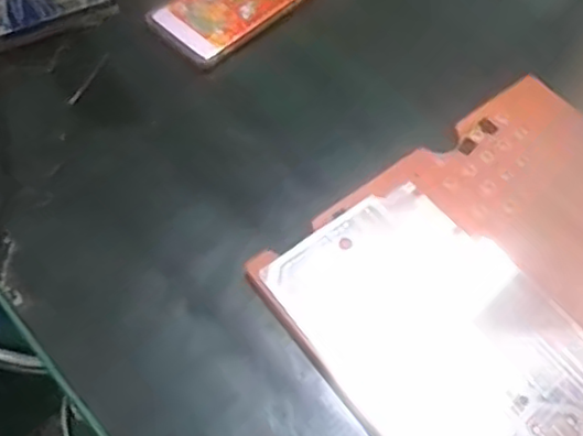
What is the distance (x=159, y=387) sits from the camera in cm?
43.8

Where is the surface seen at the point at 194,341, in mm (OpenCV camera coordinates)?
(-57, 72, 450)

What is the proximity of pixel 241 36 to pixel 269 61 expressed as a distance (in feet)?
0.124

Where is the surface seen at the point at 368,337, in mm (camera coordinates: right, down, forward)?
(48, 71, 443)

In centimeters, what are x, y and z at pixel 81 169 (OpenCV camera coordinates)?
(-14.5, -3.6, 50.7)

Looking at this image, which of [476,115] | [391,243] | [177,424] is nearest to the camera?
[177,424]

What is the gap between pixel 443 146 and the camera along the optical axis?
1.683 feet

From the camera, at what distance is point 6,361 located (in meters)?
0.556

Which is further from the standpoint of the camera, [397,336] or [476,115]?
[476,115]

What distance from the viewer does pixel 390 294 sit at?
17.93 inches

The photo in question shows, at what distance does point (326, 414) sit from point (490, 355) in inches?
4.06

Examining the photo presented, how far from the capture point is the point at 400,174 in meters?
0.496

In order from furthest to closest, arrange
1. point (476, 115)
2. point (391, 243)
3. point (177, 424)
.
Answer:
point (476, 115) → point (391, 243) → point (177, 424)

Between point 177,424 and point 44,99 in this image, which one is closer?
point 177,424

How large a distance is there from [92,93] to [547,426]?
1.275ft

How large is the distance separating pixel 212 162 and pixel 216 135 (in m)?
0.024

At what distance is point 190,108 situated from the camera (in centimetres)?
53.3

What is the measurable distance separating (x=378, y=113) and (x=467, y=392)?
0.679 feet

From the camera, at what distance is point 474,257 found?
46.8cm

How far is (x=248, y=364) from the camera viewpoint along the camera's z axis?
440 millimetres

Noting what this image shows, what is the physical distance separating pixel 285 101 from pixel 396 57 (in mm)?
109

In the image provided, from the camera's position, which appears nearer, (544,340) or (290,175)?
(544,340)

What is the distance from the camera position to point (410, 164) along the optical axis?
0.501 metres
